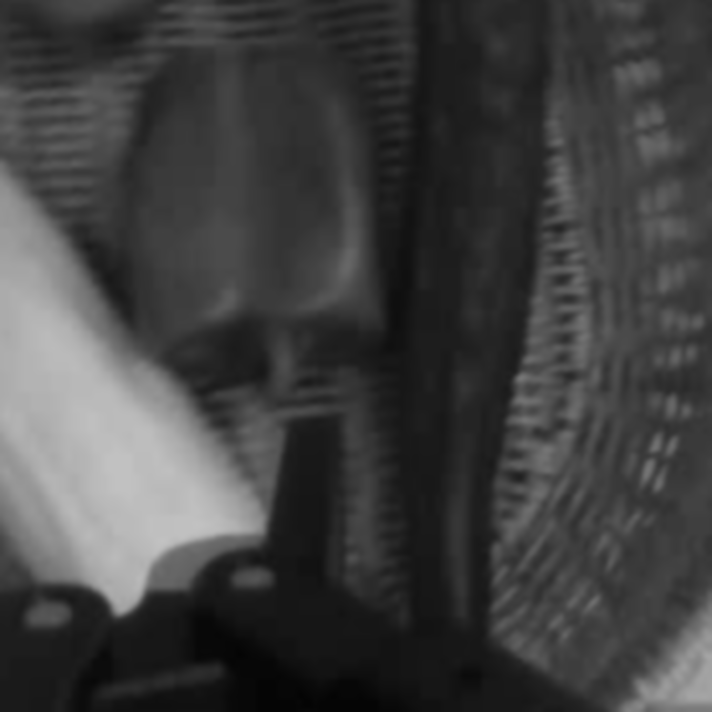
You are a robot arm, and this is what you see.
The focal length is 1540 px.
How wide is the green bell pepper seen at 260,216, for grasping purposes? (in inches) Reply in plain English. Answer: Just about 2.3in.
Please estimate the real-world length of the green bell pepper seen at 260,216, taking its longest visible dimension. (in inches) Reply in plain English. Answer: It measures roughly 3.5in.
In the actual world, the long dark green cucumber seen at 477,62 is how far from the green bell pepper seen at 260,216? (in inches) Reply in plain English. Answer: Looks like 2.5in.
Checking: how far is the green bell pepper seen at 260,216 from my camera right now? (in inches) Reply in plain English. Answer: It's 14.5in away.
